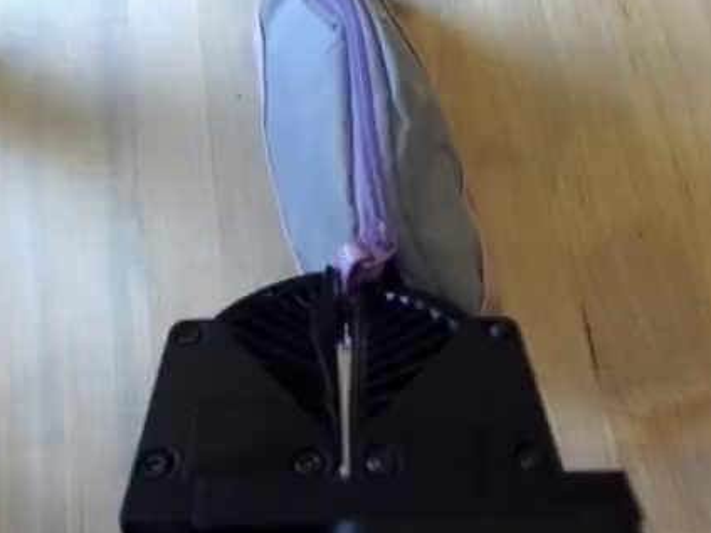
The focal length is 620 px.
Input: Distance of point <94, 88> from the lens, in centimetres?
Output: 37.8 centimetres.
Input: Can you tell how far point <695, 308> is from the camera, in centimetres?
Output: 29.6 centimetres.
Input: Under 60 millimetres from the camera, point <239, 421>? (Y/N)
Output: N.
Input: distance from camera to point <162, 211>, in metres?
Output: 0.354 metres.
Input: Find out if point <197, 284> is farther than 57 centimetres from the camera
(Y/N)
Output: N.
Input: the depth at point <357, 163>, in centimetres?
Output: 18.7 centimetres.
